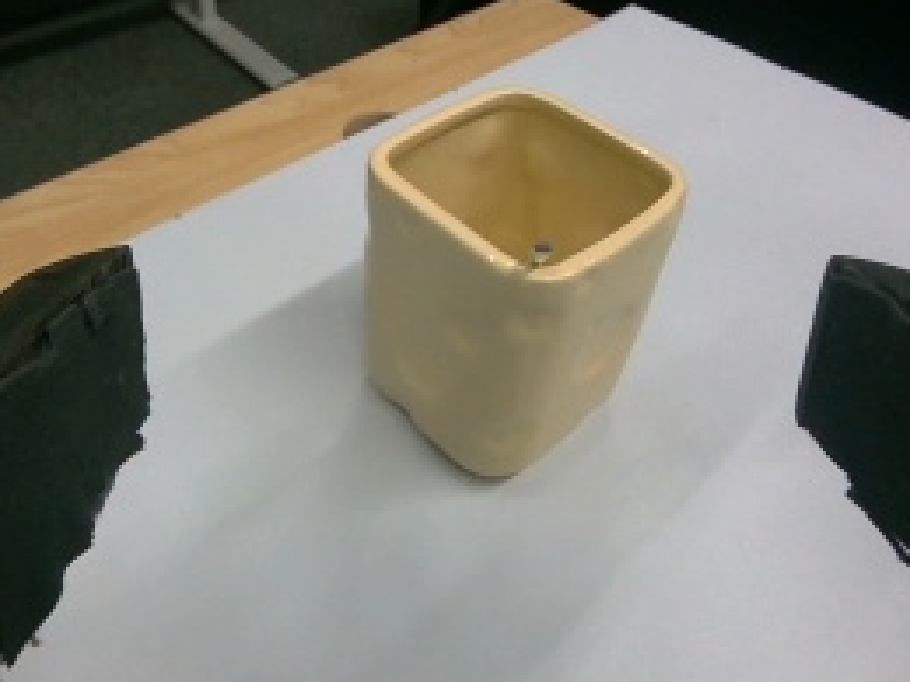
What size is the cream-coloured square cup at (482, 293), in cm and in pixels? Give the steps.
Real size ≈ 13.2 cm
Opposite edges: (424, 436), (562, 103)
Size in the image = √((562 - 424)² + (436 - 103)²) = 360 px
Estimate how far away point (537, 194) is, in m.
0.300
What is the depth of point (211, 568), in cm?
25.6
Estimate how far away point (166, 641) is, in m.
0.238
